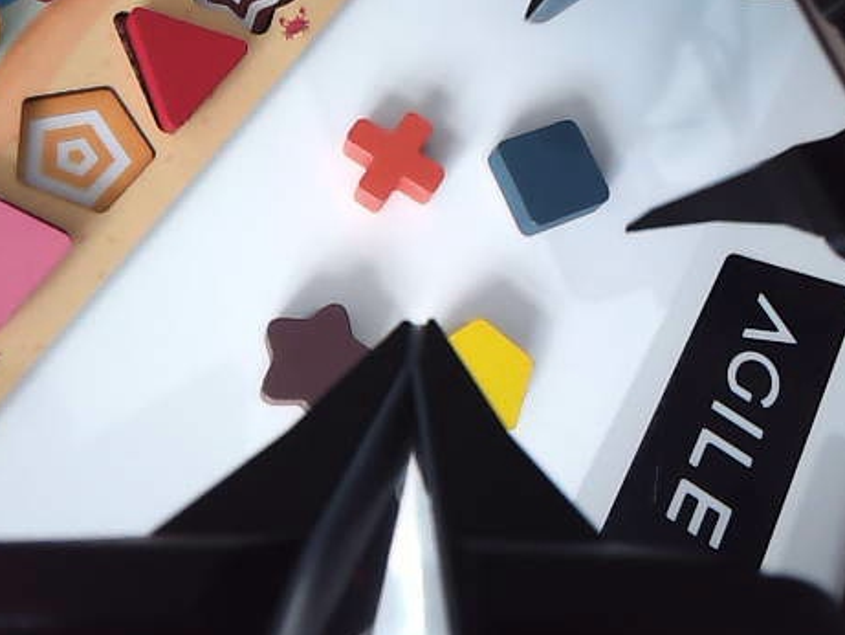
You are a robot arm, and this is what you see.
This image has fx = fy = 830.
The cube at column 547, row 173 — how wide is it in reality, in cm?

It measures about 4.0 cm.

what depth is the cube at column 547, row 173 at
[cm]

Its depth is about 33.1 cm.

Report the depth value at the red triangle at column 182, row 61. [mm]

Close to 292 mm.

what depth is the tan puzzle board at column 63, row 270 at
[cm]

Approximately 27.2 cm.

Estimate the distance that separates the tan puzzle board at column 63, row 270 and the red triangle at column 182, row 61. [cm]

~8.1 cm

